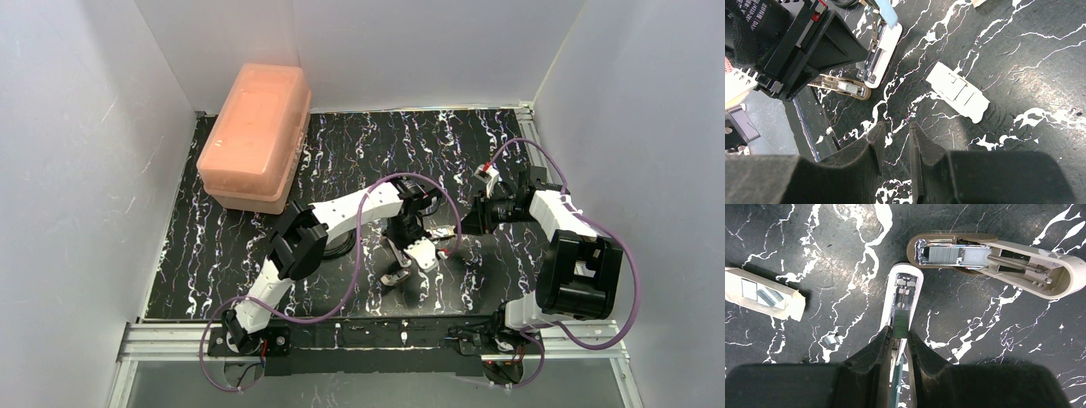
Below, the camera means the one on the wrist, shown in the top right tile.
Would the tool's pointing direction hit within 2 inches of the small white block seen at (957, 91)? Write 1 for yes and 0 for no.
0
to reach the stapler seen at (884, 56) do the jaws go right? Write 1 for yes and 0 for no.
0
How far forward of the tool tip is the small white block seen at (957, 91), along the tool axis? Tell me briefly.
About 2.5 inches, forward only.
